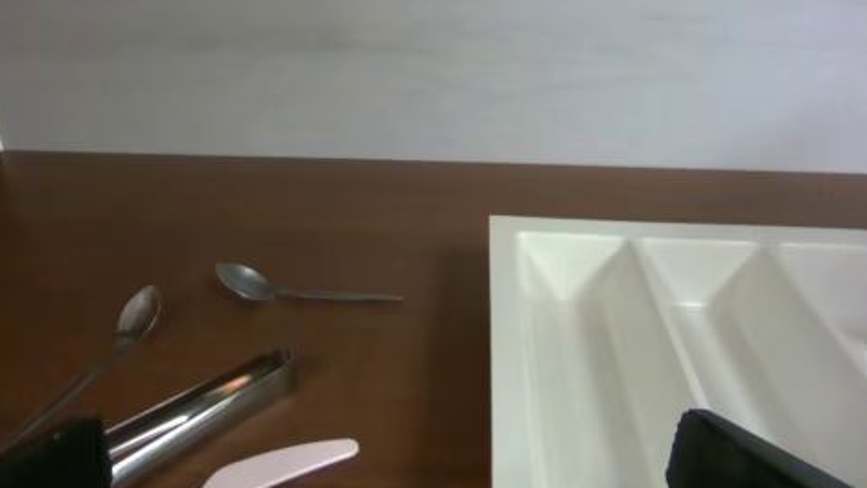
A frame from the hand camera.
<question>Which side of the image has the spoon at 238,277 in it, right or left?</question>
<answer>left</answer>
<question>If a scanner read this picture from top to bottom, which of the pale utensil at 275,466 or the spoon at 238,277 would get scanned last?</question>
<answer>the pale utensil</answer>
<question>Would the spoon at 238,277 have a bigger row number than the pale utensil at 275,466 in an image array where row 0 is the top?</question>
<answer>no</answer>
